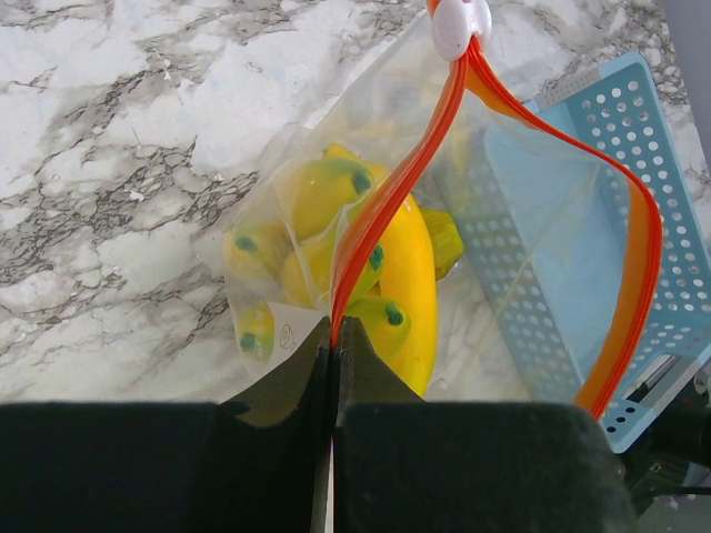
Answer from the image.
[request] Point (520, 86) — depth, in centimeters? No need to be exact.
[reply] 43
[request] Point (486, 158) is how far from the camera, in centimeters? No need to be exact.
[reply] 33
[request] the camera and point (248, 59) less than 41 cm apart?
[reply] yes
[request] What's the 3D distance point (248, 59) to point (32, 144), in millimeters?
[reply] 154
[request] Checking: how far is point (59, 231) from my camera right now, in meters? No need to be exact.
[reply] 0.27
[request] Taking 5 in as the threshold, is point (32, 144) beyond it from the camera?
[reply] yes
